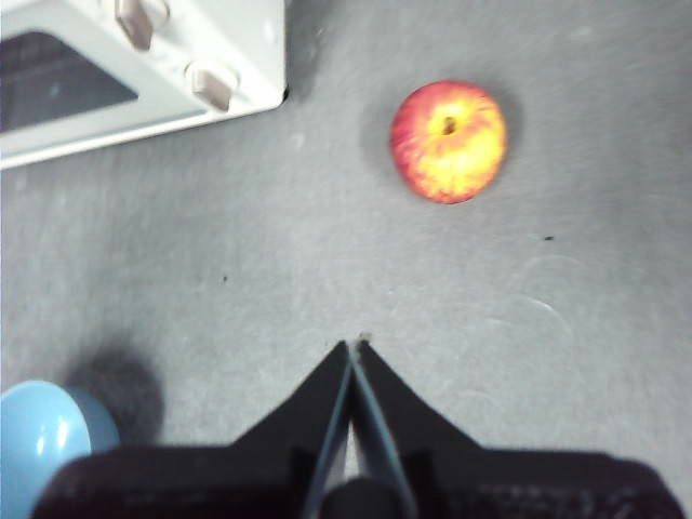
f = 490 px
pointing line of jaws within 2 inches of the apple at x=449, y=142
Answer:
No
What's the remaining forward stroke to the apple at x=449, y=142? Reply in plain English.
Answer:
7.4 inches forward.
